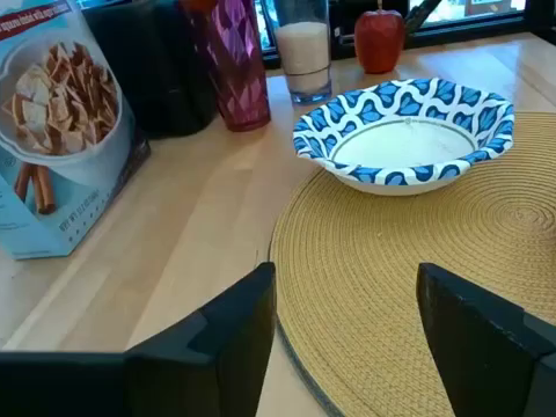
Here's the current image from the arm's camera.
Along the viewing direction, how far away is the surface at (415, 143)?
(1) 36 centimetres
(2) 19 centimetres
1

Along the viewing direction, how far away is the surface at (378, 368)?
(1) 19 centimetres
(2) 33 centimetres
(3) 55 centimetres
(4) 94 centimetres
1

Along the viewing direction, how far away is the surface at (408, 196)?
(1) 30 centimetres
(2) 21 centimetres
1

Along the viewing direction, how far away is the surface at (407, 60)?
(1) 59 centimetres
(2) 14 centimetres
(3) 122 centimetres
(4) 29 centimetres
1

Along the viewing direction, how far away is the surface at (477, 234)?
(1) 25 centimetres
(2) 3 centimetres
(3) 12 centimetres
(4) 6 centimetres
1

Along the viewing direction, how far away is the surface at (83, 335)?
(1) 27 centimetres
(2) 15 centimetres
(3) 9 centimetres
1

